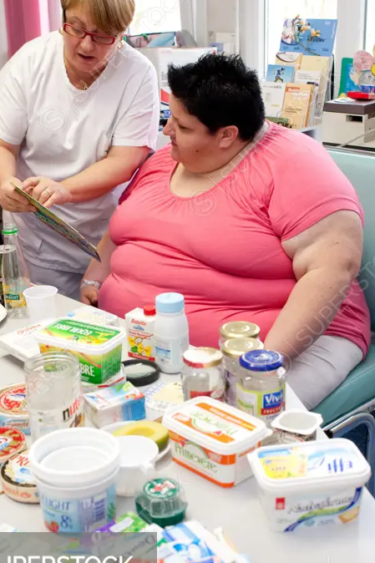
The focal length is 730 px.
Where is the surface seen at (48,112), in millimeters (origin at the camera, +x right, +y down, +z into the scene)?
(-394, -481, 2110)

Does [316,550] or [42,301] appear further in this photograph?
[42,301]

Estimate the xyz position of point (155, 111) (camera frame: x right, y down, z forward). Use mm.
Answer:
(-94, -501, 2185)

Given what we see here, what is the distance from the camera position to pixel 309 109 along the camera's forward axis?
2.78 metres

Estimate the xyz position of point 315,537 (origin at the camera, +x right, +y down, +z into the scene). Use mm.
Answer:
(170, 340, 963)

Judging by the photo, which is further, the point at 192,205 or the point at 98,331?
the point at 192,205

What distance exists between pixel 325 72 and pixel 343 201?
1285 mm

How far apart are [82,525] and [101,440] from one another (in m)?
0.11

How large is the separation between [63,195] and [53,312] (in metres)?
0.39

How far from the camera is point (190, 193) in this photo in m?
1.82

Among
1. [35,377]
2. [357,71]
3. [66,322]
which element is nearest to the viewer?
[35,377]

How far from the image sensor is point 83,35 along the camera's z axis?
193 cm

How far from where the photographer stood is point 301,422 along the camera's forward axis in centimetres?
111

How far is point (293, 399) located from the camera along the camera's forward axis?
49.9 inches

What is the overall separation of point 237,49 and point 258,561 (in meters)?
2.81

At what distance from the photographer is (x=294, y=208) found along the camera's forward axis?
1659 mm

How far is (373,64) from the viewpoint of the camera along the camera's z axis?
2.68 m

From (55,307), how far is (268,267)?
20.2 inches

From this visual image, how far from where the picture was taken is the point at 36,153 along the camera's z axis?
218 centimetres

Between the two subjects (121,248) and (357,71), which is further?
(357,71)

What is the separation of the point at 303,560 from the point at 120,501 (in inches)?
10.7

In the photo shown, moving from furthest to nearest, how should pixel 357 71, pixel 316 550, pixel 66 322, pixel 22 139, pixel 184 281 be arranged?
pixel 357 71 → pixel 22 139 → pixel 184 281 → pixel 66 322 → pixel 316 550

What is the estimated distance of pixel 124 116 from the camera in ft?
6.93
